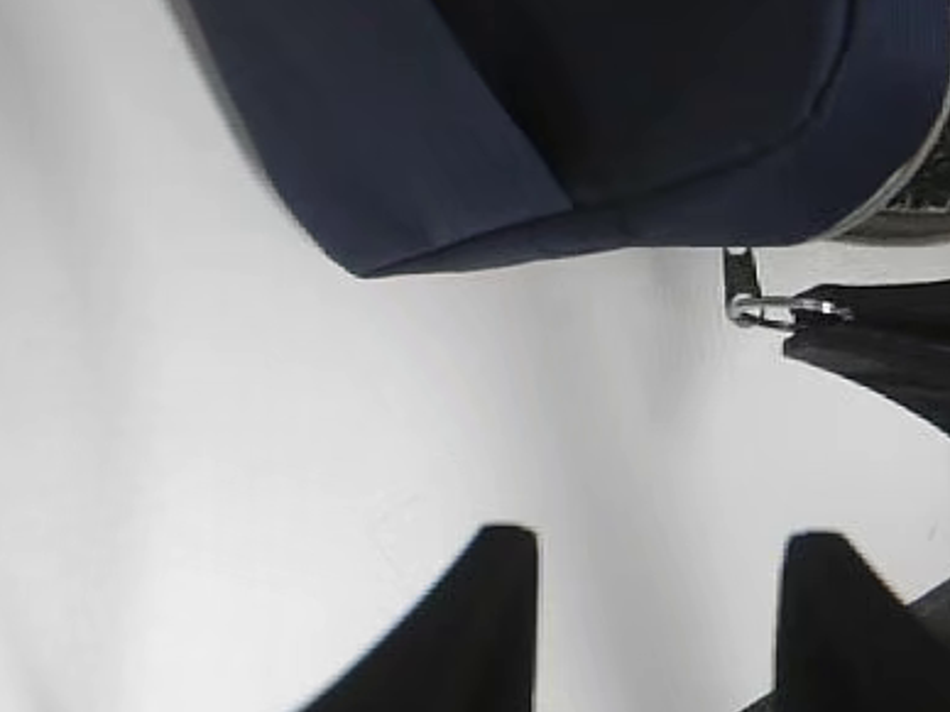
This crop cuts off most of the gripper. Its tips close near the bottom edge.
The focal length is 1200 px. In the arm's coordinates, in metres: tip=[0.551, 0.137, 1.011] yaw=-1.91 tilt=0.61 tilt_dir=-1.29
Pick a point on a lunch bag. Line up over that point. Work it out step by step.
Lunch bag: pixel (676, 37)
Spot straight below the gripper: (228, 449)
Gap right in the picture ≈ 0.039 m
Gap up in the picture ≈ 0.082 m
Picture right, in the arm's axes = (cos(yaw), sin(yaw)) = (cos(-1.91), sin(-1.91)) = (-0.333, -0.943)
Picture up, in the arm's axes = (-sin(yaw), cos(yaw)) = (0.943, -0.333)
Move = gap right × picture right + gap up × picture up = 0.039 × (-0.333, -0.943) + 0.082 × (0.943, -0.333) = (0.064, -0.064) m
Goal = tip + move = (0.551, 0.137) + (0.064, -0.064) = (0.615, 0.073) m
Distance to move = √(0.064² + (-0.064)²) = 0.091 m
Already lined up (within 0.02 m)? 0.091 ≥ 0.02, so no
